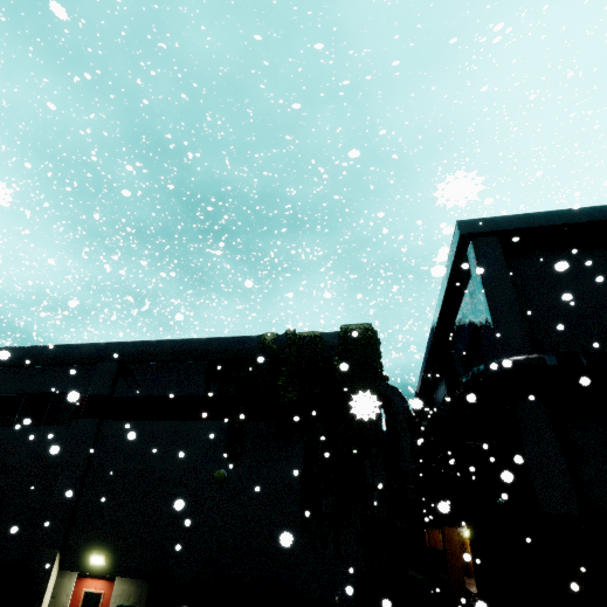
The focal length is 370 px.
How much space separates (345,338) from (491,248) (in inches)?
275

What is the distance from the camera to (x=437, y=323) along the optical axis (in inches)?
876

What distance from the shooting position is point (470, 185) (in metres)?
1.48

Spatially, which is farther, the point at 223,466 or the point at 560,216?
the point at 560,216

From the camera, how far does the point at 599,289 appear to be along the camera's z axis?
1448 cm

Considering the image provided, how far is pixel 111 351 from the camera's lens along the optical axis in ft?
52.8

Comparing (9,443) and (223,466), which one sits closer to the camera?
(223,466)

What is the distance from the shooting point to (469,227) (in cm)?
1587

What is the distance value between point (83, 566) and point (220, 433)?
614cm

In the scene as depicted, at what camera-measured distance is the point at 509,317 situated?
13952 millimetres

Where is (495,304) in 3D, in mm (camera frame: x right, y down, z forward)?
(7018, 65, 14307)

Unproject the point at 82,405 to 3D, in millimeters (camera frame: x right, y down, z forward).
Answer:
(-9386, 4324, 15181)

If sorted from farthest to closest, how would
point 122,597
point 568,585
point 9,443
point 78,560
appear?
point 9,443 > point 78,560 > point 122,597 > point 568,585

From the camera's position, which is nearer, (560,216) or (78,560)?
(78,560)

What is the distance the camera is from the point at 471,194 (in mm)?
1453

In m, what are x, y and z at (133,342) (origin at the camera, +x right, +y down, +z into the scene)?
(-7.58, 1.73, 16.16)

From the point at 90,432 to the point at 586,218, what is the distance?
2102cm

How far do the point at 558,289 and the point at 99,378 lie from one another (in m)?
18.7

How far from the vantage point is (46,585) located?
459 inches

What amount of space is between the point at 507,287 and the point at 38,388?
65.8 ft

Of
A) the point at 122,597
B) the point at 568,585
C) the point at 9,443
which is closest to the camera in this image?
the point at 568,585

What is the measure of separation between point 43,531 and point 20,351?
8503 millimetres

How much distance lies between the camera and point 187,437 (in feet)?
45.0
